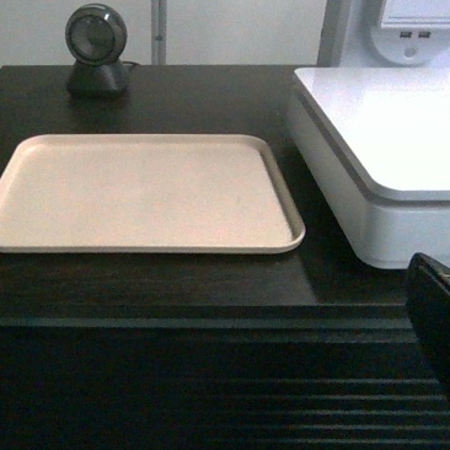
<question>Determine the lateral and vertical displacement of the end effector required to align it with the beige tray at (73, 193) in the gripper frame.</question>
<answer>You'd move 9.1 cm left and 21.6 cm down.</answer>
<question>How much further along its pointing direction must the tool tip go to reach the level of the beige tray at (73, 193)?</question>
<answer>Estimated 36.8 cm.</answer>
